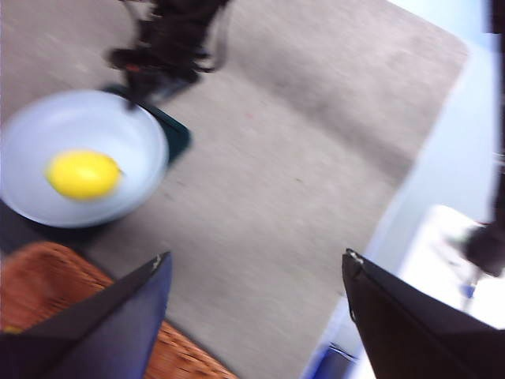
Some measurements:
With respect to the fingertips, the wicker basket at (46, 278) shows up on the left side of the frame.
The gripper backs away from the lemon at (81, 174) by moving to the right.
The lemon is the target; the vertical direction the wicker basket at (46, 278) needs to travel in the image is up.
